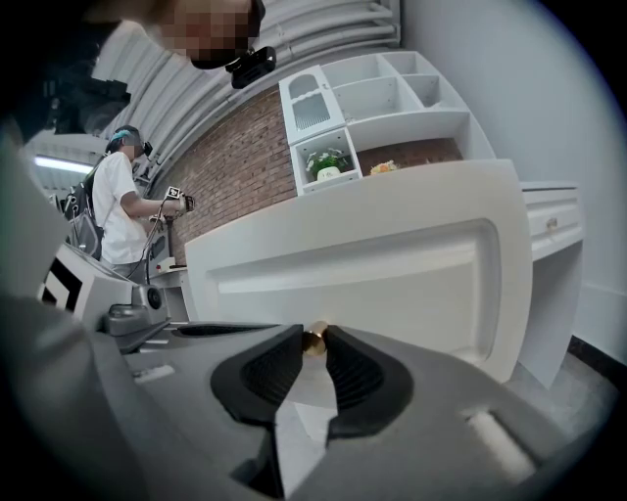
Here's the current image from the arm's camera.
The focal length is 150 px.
- quick check: the spot at (395, 159) or the spot at (409, 285) closer to cam?
- the spot at (409, 285)
- The spot at (302, 238) from the spot at (395, 159), distance?
- 1031 mm
- The spot at (269, 151) vs the spot at (325, 152): is the first one nearer the camera?
- no
- The spot at (356, 222) and the spot at (409, 285): distance?
- 62 mm
- What's the distance to the spot at (356, 222) from the camera position?
- 105 mm
- What's the camera's distance to the spot at (301, 292)?
- 119 mm
- How far off is the spot at (302, 238) from whoever took this picture?
- 115 mm
